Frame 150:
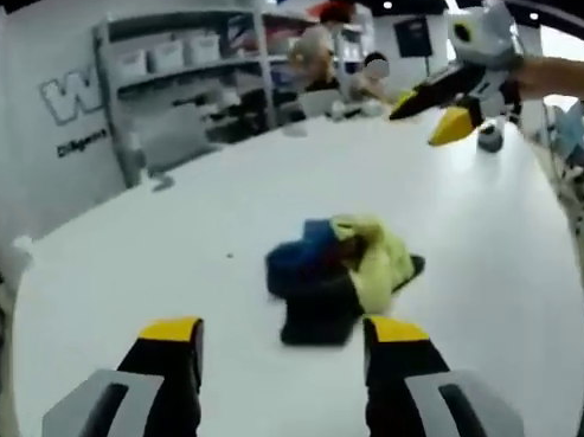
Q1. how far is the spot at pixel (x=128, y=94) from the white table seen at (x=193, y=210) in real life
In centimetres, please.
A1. roughly 223 centimeters

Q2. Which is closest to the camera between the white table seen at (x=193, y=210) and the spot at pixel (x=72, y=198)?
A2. the white table seen at (x=193, y=210)

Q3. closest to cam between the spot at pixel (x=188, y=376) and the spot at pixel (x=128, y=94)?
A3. the spot at pixel (x=188, y=376)

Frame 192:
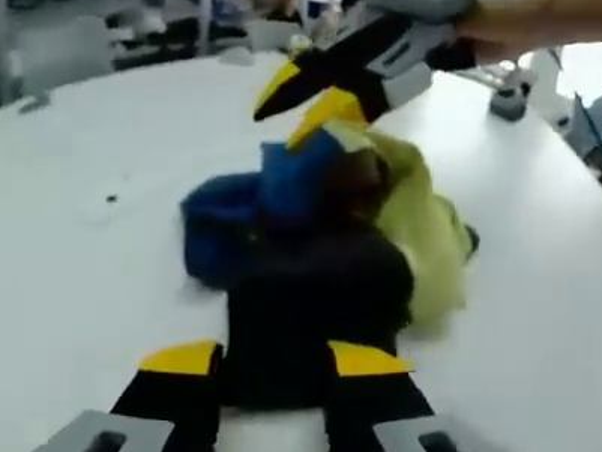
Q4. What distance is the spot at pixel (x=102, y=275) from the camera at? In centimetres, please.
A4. roughly 17 centimeters

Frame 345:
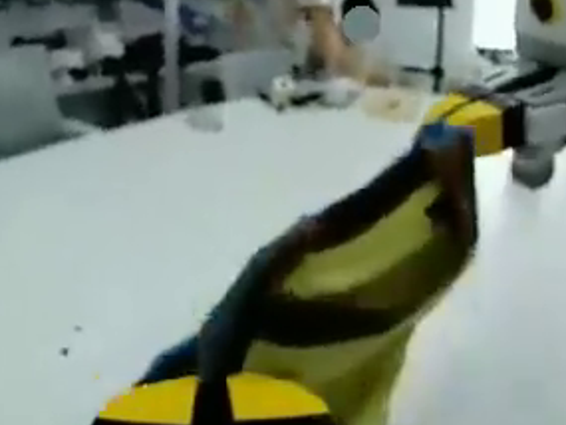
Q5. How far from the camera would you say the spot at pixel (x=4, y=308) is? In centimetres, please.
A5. roughly 32 centimeters

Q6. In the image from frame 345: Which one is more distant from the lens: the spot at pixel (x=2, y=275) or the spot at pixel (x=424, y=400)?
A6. the spot at pixel (x=2, y=275)

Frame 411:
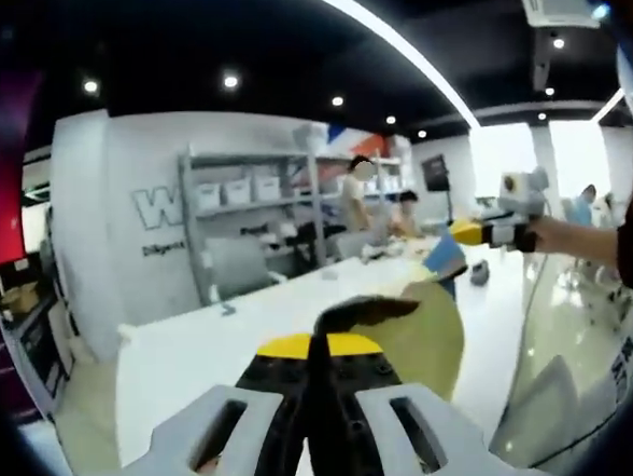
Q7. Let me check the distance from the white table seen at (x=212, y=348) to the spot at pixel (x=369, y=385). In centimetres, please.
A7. roughly 89 centimeters

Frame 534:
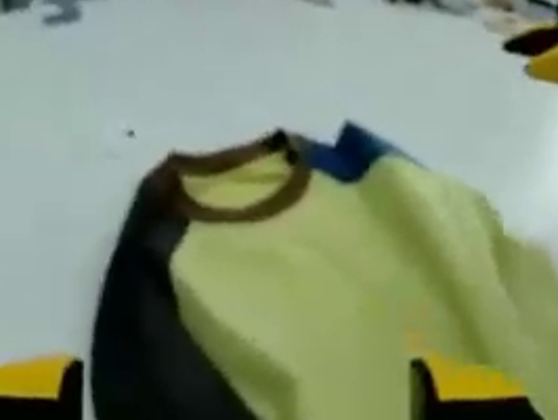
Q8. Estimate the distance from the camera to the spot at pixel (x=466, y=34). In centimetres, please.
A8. roughly 99 centimeters

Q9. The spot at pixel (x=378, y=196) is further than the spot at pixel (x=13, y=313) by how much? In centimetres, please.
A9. roughly 11 centimeters

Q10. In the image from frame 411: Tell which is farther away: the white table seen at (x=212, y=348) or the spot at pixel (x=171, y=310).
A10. the spot at pixel (x=171, y=310)

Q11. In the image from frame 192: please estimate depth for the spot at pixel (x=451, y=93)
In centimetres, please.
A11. roughly 90 centimeters

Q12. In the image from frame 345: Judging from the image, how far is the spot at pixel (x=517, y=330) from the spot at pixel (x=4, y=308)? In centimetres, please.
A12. roughly 48 centimeters

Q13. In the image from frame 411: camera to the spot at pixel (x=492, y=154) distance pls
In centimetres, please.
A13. roughly 323 centimeters

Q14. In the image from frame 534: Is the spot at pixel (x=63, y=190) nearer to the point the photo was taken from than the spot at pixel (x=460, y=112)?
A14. yes

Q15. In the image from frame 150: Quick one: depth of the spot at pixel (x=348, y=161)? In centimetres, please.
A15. roughly 70 centimeters

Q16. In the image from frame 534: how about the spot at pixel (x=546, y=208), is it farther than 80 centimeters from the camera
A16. no

